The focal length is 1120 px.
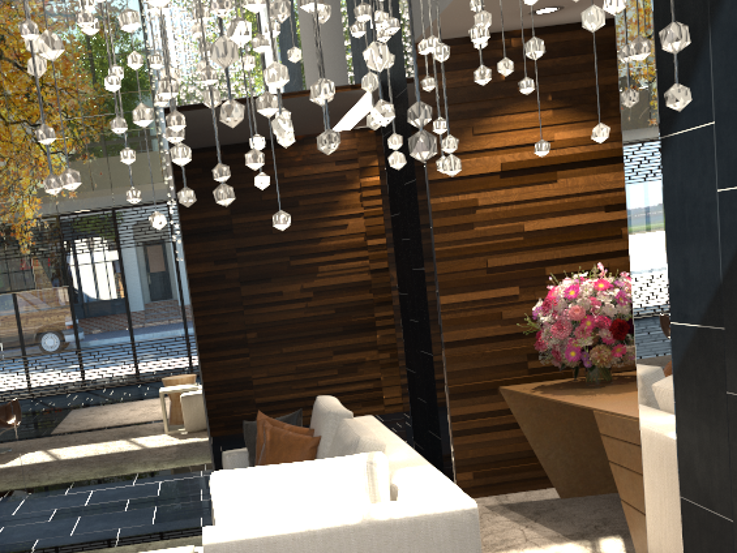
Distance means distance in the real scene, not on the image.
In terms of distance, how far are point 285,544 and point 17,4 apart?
177 inches

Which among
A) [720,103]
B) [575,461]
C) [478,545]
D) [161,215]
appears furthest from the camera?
[575,461]

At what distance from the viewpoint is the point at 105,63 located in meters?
7.24

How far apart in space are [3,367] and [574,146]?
4.21 metres

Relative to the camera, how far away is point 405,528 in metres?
4.08

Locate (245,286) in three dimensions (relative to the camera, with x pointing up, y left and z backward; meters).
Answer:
(-0.10, 1.21, -11.21)

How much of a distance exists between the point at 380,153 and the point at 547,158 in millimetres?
1766

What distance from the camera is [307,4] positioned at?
7.36 ft

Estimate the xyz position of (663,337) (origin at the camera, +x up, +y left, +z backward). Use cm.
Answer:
(-20, -93, -370)

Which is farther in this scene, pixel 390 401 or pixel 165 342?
pixel 390 401

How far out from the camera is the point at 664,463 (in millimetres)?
3759

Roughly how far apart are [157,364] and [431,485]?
13.6 feet

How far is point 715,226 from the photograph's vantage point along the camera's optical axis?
10.8 ft

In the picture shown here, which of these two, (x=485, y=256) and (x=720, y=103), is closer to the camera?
(x=720, y=103)

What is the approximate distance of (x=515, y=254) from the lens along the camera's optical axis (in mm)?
7173

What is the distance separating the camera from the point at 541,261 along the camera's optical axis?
7.20 meters

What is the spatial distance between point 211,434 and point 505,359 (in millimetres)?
4794

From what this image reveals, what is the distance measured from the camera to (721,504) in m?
3.35

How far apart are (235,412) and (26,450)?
132 inches

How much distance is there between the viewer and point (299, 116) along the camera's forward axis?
9810mm

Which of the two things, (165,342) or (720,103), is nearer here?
(720,103)

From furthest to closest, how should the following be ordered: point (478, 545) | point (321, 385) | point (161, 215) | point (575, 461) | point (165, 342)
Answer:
point (321, 385) > point (165, 342) > point (575, 461) > point (478, 545) > point (161, 215)

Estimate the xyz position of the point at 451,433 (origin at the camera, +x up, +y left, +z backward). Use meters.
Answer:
(-0.99, -0.53, -7.13)
